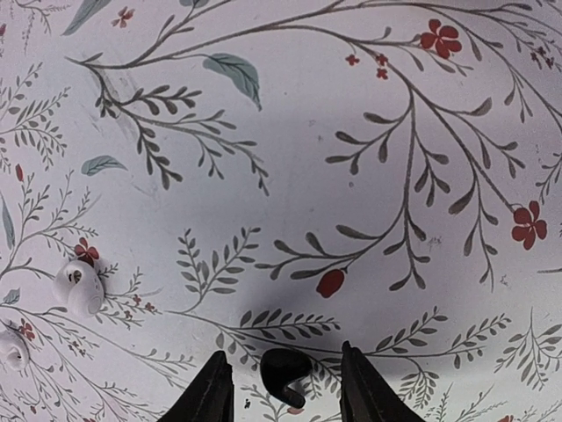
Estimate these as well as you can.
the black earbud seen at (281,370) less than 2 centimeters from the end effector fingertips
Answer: Yes
